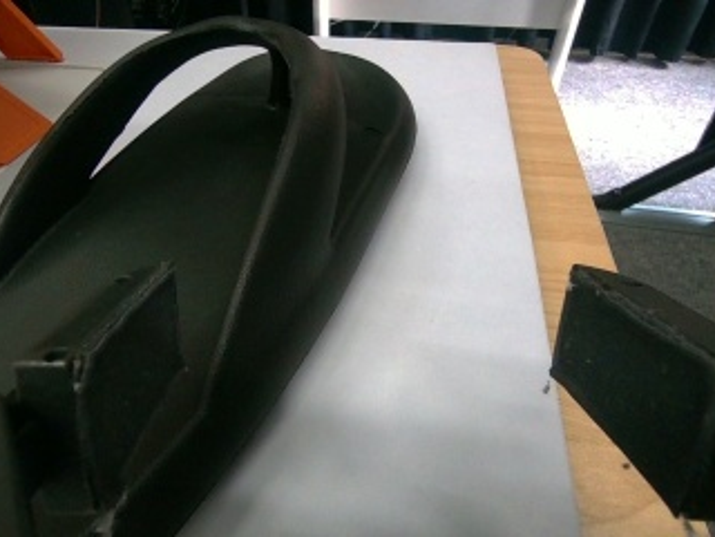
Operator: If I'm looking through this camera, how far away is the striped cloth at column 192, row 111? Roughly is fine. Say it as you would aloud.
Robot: Not in frame
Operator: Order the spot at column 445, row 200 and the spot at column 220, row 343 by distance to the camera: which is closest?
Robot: The spot at column 220, row 343
